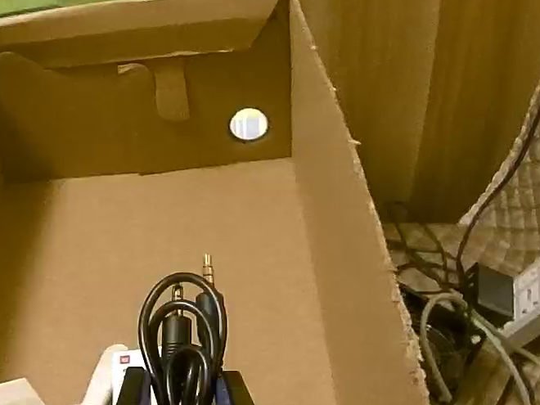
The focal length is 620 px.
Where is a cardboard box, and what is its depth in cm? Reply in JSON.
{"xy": [58, 162], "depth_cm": 42.7}
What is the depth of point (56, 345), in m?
0.334
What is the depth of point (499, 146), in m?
0.854
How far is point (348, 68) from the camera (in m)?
0.763
